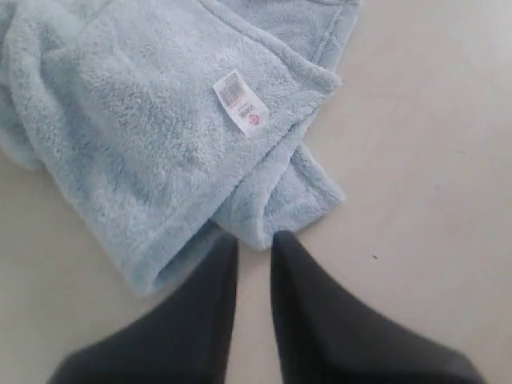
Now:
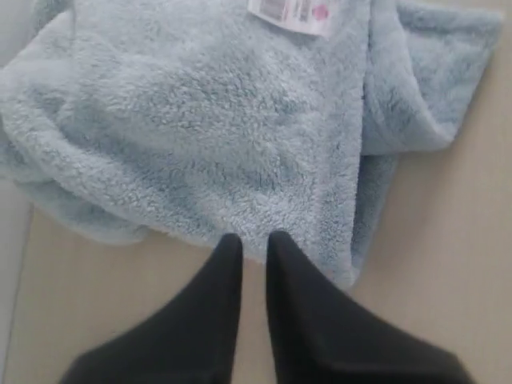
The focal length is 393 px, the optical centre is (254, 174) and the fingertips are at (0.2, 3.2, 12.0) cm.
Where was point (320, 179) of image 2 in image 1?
[175, 216]
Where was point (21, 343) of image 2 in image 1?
out of view
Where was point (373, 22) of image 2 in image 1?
[275, 148]
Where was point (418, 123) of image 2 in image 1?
[250, 223]
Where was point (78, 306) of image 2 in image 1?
out of view
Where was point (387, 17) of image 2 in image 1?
[285, 151]
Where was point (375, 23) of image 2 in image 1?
[275, 150]
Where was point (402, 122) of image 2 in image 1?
[243, 216]
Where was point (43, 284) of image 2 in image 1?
out of view
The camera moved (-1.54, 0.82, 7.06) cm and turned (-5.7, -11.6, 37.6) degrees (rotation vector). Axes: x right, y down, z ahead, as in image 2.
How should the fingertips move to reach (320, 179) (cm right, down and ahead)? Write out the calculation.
In image 1: (175, 216)
Lens distortion: small
Corrected for the turn = (175, 216) rotated by (5.7, 11.6, -37.6) degrees = (279, 193)
Disparity in x = 279 - 320 = -41 px
Pixels from centre = 279 - 254 = 25 px
Depth = (focal length * move right - pixels from centre * move ahead) / disparity = (393 * (-1.54) - 25 * 7.06) / (-41) = (-605.22 - 176.5) / (-41) = -781.72 / (-41) = 19.1 cm
Right of the camera = (x - centre x) * depth / focal length = (320 - 254) * 19.1 / 393 = 3.2 cm
Down from the camera = (y - centre y) * depth / focal length = (179 - 174) * 19.1 / 393 = 0.2 cm
From the fingertips = (right, down, depth) - fingertips = (3.2, 0.2, 19.1) - (0.2, 3.2, 12.0) = (3.0, -3.0, 7.1) cm
Between the fingers? no
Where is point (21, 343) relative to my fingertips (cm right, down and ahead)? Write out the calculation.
In image 1: out of view, so can't triangulate
Estimated depth ≈ 29.1 cm
Right of the camera ≈ -17.1 cm
Down from the camera ≈ 12.4 cm
From the fingertips = (right, down, depth) - fingertips = (-17.1, 12.4, 29.1) - (0.2, 3.2, 12.0) = (-17.3, 9.2, 17.1) cm
Between the fingers? no
